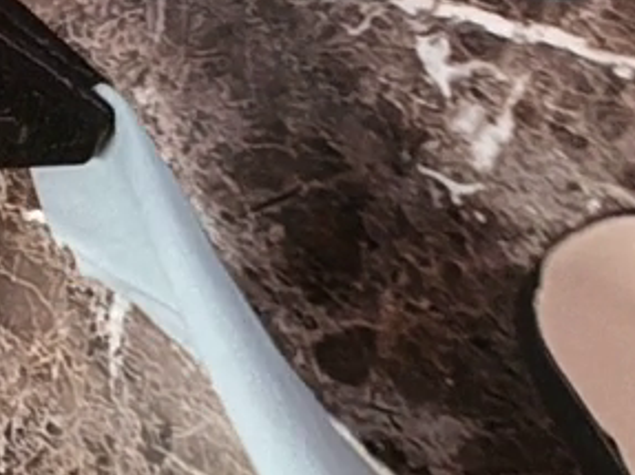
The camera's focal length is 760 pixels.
(1) Find the distance between the point at (1,109) and the camera.
(A) 0.271 m (B) 1.093 m (C) 0.544 m (D) 0.135 m
Solution: (D) 0.135 m
(2) Find the distance between the point at (125,16) and the camera.
(A) 0.132 m (B) 0.510 m (C) 0.067 m (D) 0.260 m
Solution: (D) 0.260 m
(3) Find the distance between the point at (339,173) and the camera.
(A) 0.145 m (B) 0.207 m
Solution: (B) 0.207 m
